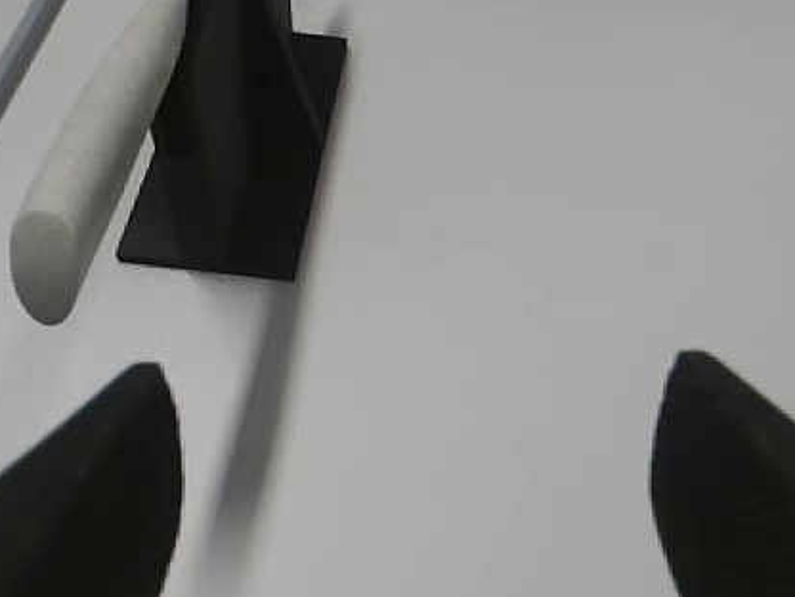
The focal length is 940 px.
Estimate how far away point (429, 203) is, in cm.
44.4
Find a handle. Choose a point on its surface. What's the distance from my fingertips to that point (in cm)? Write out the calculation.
Where the fingertips would meet: at (424, 432), depth ≈ 12.1 cm
Handle: at (62, 219), depth ≈ 24.6 cm
Forward = object depth − fingertip depth = 24.6 − 12.1 = 12.5 cm
Right of the fingertips ≈ -9.6 cm
Down from the fingertips ≈ -3.0 cm
Straight-line distance = √(forward² + right² + down²) = √(12.5² + (-9.6)² + (-3.0)²) = 16.0 cm
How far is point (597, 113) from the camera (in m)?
0.487
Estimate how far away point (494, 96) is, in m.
0.489
